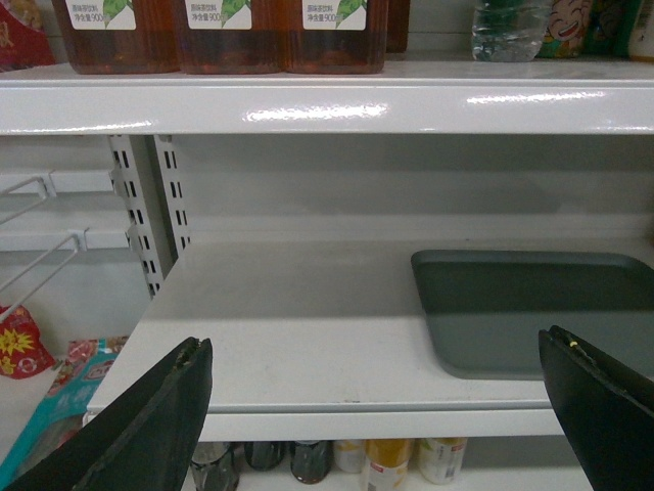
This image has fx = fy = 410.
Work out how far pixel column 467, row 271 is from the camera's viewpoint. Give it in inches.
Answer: Approximately 25 in.
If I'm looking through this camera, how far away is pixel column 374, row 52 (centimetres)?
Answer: Estimated at 26 cm.
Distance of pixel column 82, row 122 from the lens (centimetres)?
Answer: Around 23 cm.
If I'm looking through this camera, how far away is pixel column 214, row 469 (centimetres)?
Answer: 54 cm, roughly.
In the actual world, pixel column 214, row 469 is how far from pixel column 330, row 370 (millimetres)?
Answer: I get 250 mm.
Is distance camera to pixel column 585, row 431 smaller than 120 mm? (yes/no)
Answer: Yes
